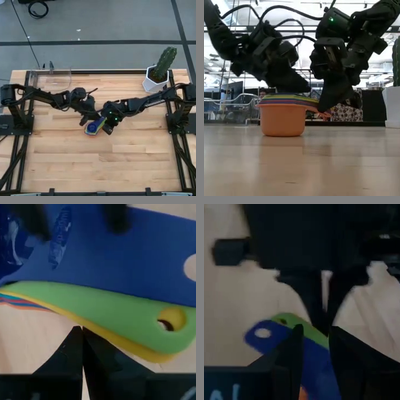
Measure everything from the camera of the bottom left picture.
<question>Check which of the spot at <12, 245> and the dark blue cup at <96, 250> is farther from the camera.</question>
<answer>the spot at <12, 245></answer>
<question>How far does the spot at <90, 311> sit from the spot at <159, 265>? Roughly is fine.</question>
<answer>approx. 3 cm</answer>
<question>Is the spot at <159, 265> or is the spot at <137, 388> the farther one from the camera?</question>
<answer>the spot at <159, 265></answer>
<question>How far is the spot at <98, 240> from me, looking through this camera? Roughly is fine.</question>
<answer>approx. 8 cm</answer>
<question>Estimate the camera's range to the spot at <138, 321>. Roughly is fine.</question>
<answer>approx. 8 cm</answer>
